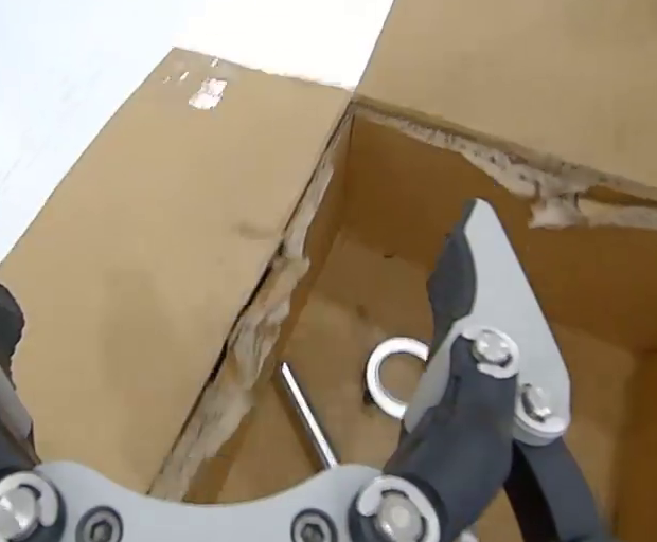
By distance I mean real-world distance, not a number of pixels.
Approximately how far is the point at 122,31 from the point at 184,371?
1456 mm

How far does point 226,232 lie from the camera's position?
0.243 metres

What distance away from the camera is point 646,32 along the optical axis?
0.318 meters

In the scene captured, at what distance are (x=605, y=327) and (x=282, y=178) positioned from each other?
0.242m

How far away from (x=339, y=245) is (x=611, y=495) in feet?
0.732

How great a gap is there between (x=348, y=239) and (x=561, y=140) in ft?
0.573

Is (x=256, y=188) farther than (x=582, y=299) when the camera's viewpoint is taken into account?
No

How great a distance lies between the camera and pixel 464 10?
325 millimetres

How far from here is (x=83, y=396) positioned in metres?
0.211

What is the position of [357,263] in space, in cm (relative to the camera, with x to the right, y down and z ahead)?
(2.1, -0.7, 41.1)

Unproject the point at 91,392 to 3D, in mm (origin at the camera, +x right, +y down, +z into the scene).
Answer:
(-100, 54, 212)

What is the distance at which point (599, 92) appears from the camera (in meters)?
0.298

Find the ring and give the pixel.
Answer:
(398, 379)

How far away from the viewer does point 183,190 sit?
0.821 feet

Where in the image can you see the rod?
(308, 417)

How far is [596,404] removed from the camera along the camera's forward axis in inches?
14.95

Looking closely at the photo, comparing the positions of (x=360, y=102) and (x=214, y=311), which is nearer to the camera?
(x=214, y=311)

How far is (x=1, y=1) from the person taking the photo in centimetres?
138.0
